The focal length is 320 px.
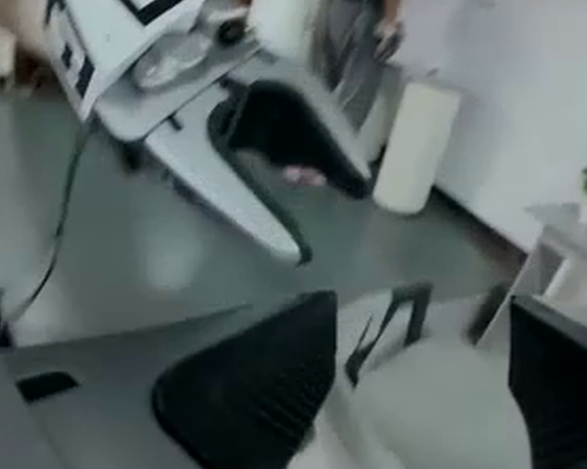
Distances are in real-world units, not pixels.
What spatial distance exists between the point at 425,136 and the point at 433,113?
0.12 metres

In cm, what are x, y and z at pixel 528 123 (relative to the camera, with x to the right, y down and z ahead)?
(112.6, -50.2, 118.8)

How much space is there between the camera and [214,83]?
171 millimetres

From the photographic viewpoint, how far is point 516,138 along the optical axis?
50.32 inches

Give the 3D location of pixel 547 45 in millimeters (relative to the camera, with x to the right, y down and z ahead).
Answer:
(1183, -877, 1000)

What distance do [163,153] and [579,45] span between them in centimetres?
165.6

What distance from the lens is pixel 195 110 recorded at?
168 mm

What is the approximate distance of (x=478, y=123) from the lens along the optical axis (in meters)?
1.51

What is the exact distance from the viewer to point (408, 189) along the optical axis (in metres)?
1.57

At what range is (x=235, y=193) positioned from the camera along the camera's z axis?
6.51 inches

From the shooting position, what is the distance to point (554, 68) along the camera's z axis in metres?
1.00

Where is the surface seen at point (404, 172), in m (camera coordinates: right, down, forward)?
(0.553, -0.306, 1.535)

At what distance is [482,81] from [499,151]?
45.3 cm

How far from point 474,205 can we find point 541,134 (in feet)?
1.91

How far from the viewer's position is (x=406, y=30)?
2091 millimetres

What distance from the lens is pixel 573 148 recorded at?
98.8cm
